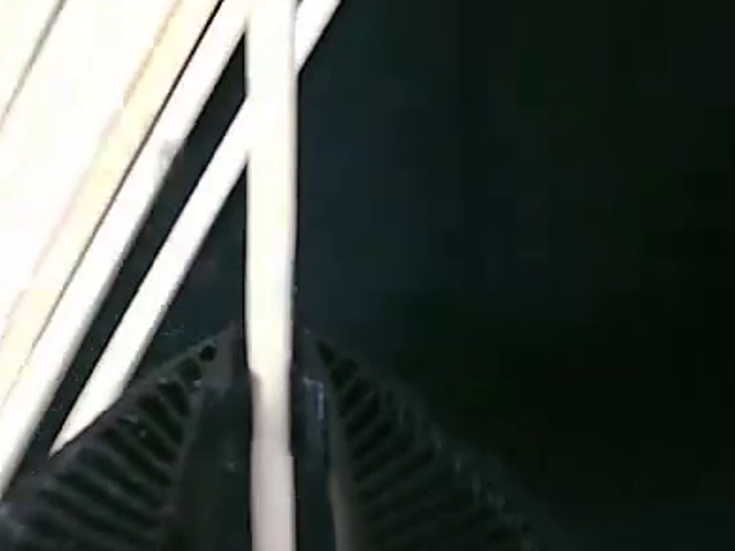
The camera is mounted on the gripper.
The surface at [459, 375] appears at a camera distance of 18.7 cm.
The surface at [677, 296] has a depth from the camera of 18.8 cm.
The range from the camera to the surface at [381, 438] is 11.1 cm.
From the viewpoint of this photo, the surface at [25, 241] is 16.5 cm away.
The surface at [663, 534] sits 20.5 cm from the camera.
The surface at [218, 165] has a depth from the camera of 16.7 cm.
